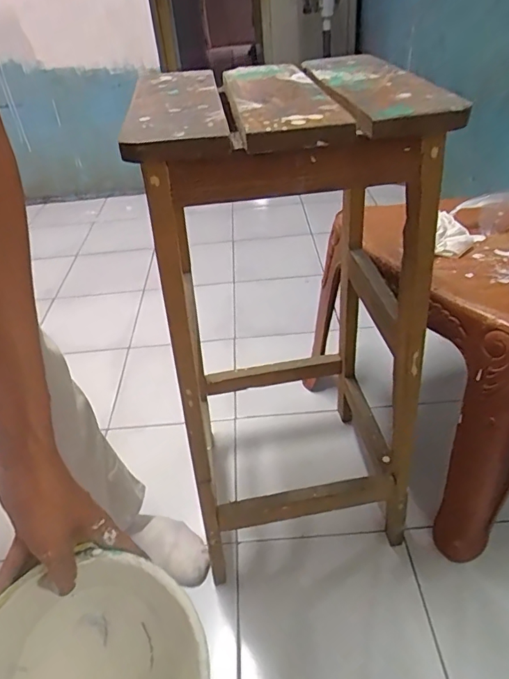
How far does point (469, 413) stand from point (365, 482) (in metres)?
0.185

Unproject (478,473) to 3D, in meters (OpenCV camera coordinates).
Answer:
(0.339, 0.202, 0.714)

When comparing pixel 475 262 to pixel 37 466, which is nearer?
pixel 37 466

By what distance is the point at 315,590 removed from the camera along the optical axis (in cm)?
77.1

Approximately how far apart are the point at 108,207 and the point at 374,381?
1460 millimetres

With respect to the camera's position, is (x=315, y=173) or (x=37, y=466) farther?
(x=315, y=173)

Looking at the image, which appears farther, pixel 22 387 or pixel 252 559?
pixel 252 559

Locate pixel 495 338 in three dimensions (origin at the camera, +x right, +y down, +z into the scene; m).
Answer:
(0.318, -0.001, 0.624)

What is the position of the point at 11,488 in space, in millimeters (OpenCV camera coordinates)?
(-184, 112, 356)

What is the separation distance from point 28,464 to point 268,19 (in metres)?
2.455

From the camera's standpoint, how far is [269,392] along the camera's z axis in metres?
1.170

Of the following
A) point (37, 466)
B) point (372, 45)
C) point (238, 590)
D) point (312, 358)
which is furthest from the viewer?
point (372, 45)

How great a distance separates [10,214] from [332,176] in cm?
27.3

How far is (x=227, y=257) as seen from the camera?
1.674 meters

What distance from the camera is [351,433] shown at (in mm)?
1041

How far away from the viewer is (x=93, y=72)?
1.849 metres

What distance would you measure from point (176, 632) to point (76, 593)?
109 mm

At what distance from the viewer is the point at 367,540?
844 millimetres

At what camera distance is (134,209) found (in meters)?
2.039

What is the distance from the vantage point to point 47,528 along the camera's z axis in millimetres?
346

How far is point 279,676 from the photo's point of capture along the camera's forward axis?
0.695m

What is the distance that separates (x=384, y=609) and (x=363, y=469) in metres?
0.285

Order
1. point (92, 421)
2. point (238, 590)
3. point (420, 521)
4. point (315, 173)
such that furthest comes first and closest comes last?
point (420, 521) → point (238, 590) → point (92, 421) → point (315, 173)
